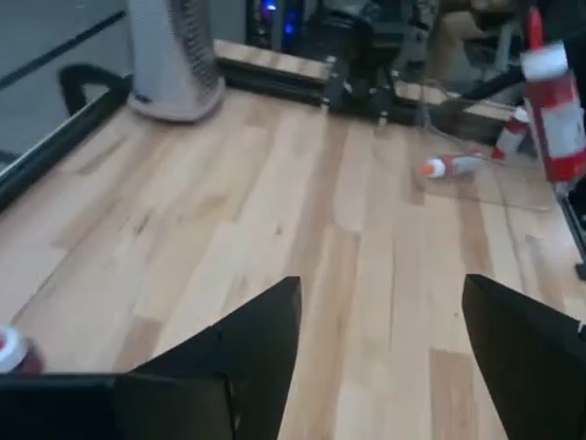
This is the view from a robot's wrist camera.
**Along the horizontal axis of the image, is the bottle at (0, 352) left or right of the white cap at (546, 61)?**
left

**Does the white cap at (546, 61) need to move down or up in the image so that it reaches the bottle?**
down

